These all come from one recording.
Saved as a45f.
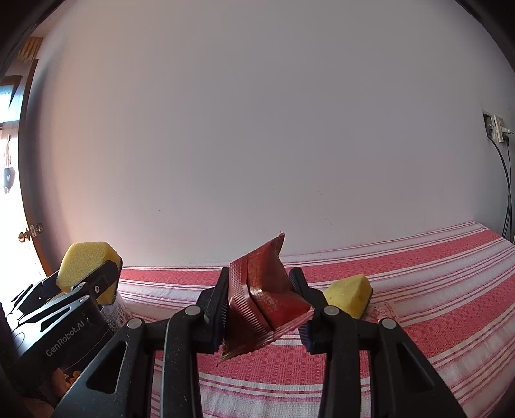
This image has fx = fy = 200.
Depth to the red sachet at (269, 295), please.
3.1 inches
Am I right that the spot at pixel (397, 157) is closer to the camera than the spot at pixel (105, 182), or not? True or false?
True
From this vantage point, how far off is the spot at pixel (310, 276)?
11.4 inches
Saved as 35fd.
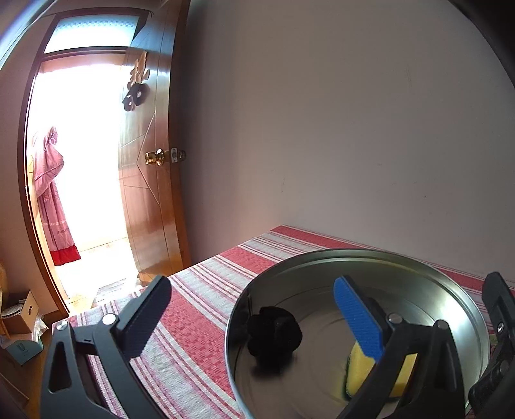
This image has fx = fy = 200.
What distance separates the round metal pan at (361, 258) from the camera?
9.3 inches
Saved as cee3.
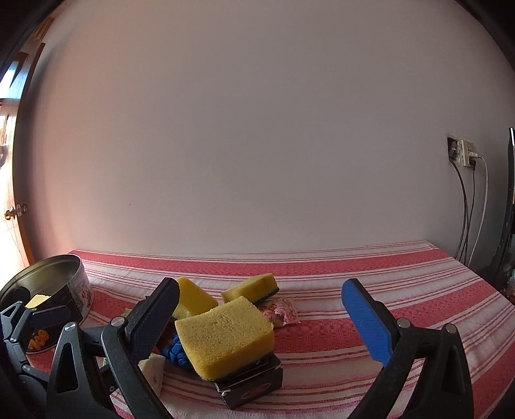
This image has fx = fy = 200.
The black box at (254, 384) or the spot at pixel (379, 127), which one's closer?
The black box at (254, 384)
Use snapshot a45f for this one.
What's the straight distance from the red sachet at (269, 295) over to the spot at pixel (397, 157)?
13.5 inches
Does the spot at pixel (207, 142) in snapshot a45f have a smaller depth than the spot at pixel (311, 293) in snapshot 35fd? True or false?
False
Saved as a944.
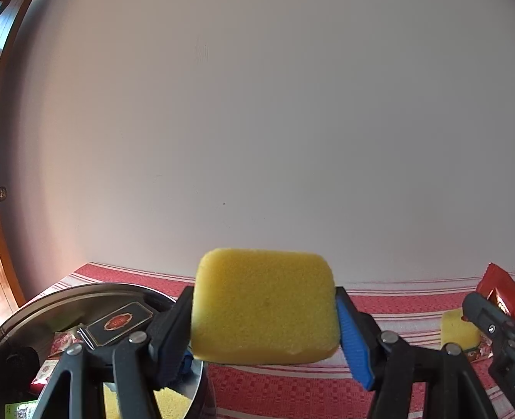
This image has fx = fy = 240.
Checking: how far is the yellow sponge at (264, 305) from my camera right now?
3.7 inches
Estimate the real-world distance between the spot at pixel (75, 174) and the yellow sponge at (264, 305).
20.9 inches
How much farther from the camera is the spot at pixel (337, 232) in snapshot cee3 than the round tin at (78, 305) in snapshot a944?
7.5 inches
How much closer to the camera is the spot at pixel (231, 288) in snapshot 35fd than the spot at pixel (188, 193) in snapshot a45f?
3.3 inches
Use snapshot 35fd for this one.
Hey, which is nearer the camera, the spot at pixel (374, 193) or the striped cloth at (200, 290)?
The striped cloth at (200, 290)
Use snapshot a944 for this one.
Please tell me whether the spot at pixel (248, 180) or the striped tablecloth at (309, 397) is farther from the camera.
The spot at pixel (248, 180)
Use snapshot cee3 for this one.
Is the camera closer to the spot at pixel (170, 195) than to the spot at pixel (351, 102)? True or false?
False
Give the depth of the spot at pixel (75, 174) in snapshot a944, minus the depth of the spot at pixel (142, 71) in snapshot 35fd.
-9.6 inches
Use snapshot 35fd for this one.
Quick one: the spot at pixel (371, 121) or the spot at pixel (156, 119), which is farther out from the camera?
The spot at pixel (156, 119)
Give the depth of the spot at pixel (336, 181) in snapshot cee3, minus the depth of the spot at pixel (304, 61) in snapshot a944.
2.7 inches
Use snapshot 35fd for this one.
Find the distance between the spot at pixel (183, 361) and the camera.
5.9 inches
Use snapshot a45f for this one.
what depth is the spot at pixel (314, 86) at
10.3 inches
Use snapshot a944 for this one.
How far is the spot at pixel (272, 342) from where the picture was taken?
3.3 inches
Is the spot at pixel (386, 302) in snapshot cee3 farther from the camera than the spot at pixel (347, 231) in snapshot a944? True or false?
False
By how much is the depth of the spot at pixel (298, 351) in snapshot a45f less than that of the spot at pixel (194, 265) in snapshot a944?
9.7 inches
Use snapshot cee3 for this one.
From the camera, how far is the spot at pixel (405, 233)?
15.7 inches
